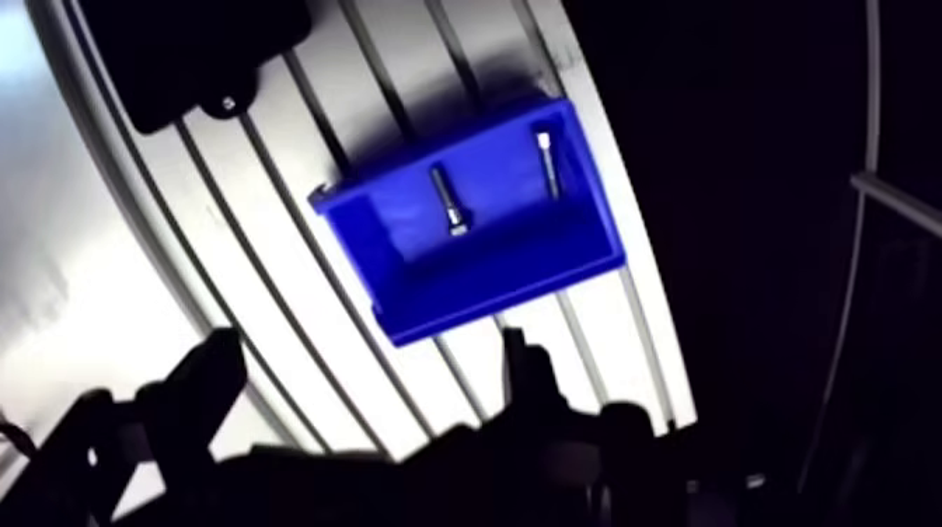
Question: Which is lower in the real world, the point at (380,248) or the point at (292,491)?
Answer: The point at (380,248) is lower.

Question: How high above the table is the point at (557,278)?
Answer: It's 7.2 centimeters up.

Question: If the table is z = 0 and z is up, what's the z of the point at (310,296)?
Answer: Its height is 0.0 centimeters.

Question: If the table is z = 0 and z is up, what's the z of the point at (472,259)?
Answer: Its height is 1.5 centimeters.

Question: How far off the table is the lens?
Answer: The camera is at 35.2 centimeters.

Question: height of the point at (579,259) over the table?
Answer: It's 6.4 centimeters up.

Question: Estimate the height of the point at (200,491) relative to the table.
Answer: It's 29.5 centimeters up.

